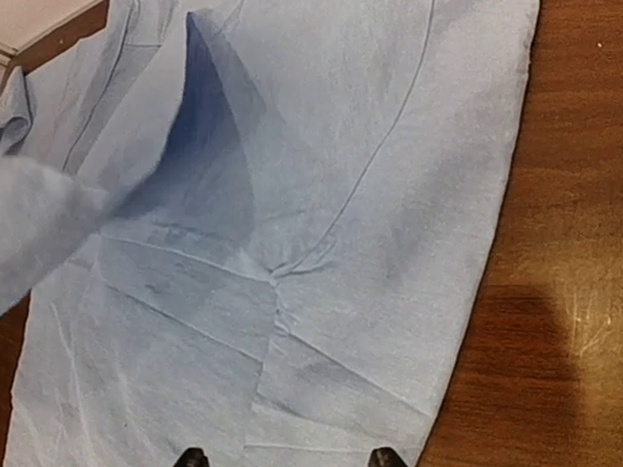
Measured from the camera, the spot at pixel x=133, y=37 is 35.1 cm away.
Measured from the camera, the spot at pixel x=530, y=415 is 16.8 cm away.
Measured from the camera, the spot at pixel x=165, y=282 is 27.9 cm away.
